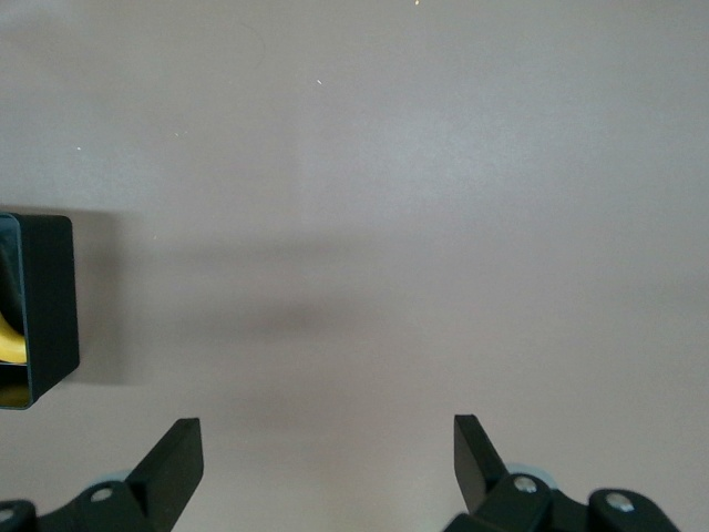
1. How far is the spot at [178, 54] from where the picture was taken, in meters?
The spot at [178, 54] is at a depth of 0.548 metres.
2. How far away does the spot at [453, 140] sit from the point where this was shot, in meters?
The depth at the spot at [453, 140] is 0.552 metres.
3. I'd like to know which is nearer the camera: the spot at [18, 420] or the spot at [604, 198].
From the camera's viewpoint, the closer of the spot at [18, 420] and the spot at [604, 198] is the spot at [604, 198].
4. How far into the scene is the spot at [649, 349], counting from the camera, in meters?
The spot at [649, 349] appears at a camera distance of 0.588 metres.
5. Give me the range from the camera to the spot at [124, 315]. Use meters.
Looking through the camera, the spot at [124, 315] is about 0.614 metres away.
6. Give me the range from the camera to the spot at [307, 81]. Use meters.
From where the picture was taken, the spot at [307, 81] is about 0.547 metres away.
